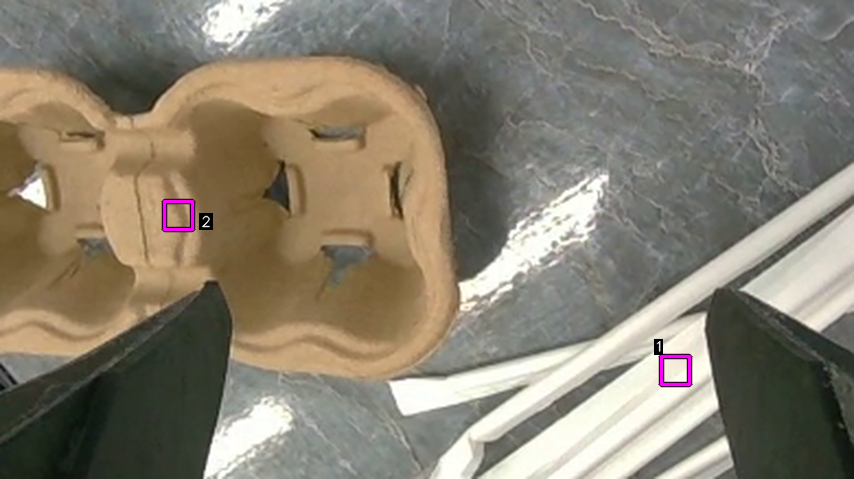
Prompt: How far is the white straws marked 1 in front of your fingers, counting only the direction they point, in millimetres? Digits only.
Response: 62

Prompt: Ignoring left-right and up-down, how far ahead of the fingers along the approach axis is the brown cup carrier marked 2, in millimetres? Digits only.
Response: 96

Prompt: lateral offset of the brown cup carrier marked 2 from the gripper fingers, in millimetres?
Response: left by 96

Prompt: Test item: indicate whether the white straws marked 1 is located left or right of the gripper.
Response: right

